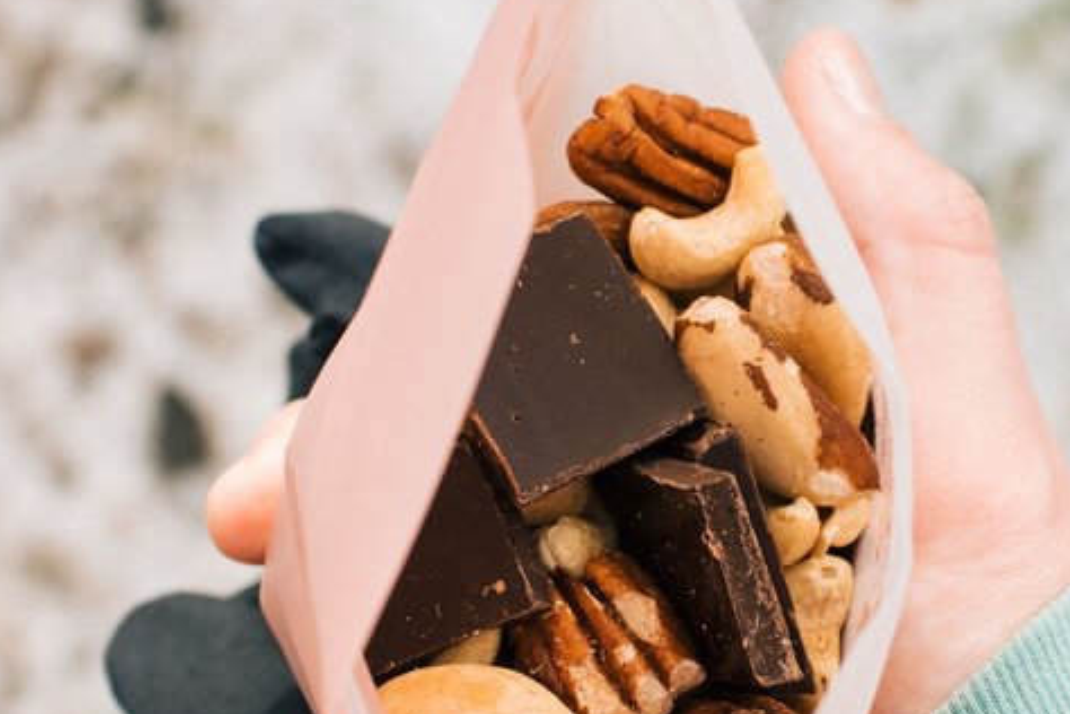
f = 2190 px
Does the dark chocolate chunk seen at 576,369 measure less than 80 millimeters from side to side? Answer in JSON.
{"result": true}
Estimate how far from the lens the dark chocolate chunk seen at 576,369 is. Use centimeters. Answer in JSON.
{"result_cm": 27.3}
